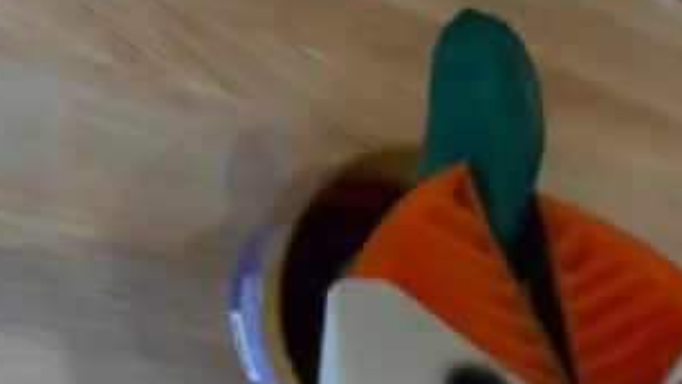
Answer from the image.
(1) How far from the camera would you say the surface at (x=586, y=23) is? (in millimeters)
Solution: 483 mm.
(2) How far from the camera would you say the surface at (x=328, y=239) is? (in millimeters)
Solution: 363 mm.
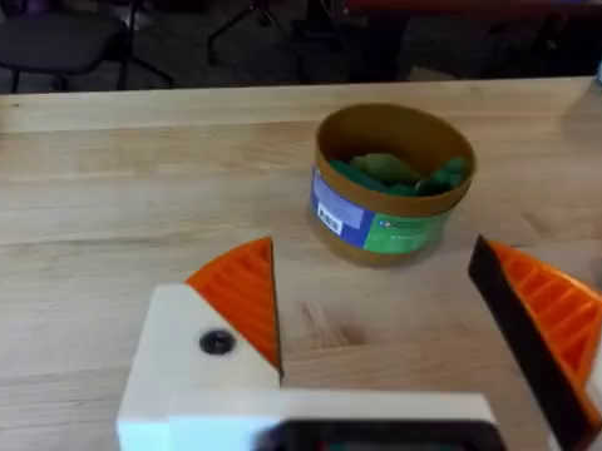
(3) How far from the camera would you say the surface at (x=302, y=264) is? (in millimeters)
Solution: 424 mm.
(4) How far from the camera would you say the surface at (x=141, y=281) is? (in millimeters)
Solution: 389 mm.
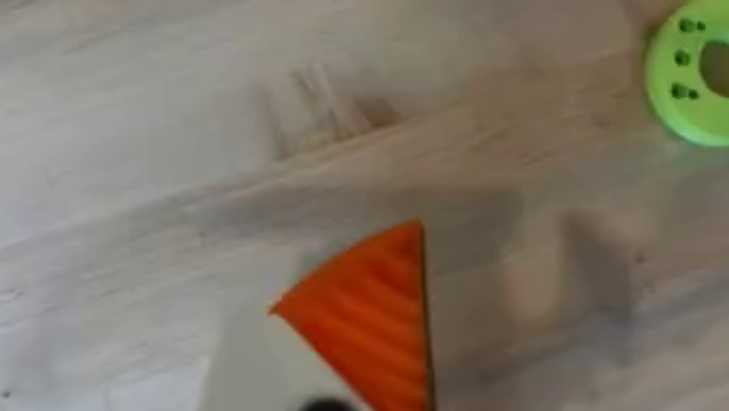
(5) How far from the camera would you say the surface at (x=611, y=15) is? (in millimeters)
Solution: 434 mm.
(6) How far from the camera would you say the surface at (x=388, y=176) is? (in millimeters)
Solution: 418 mm.
